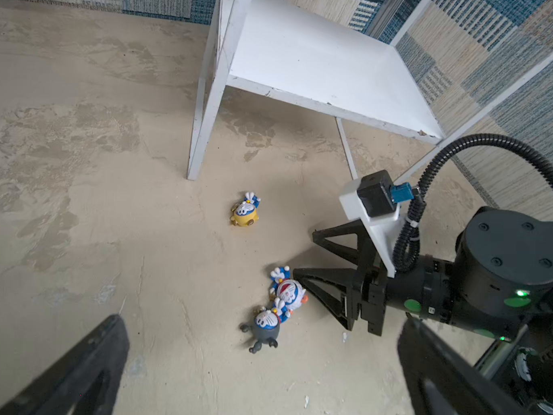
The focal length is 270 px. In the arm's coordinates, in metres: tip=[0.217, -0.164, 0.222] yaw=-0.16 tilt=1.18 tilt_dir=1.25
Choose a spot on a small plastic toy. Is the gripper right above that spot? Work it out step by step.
Small plastic toy: pixel (245, 209)
Going straight down, the gripper lands at: (184, 386)
Gap right in the picture ≈ 0.038 m
Gap up in the picture ≈ 0.166 m
Picture right, in the arm's axes = (cos(yaw), sin(yaw)) = (cos(-0.16), sin(-0.16)) = (0.987, -0.159)
Picture up, in the arm's axes = (-sin(yaw), cos(yaw)) = (0.159, 0.987)
Move = gap right × picture right + gap up × picture up = 0.038 × (0.987, -0.159) + 0.166 × (0.159, 0.987) = (0.064, 0.158) m
Target = tip + move = (0.217, -0.164) + (0.064, 0.158) = (0.281, -0.006) m
Length of the move = √(0.064² + 0.158²) = 0.170 m
Lined up (within 0.02 m)? 0.170 ≥ 0.02, so no
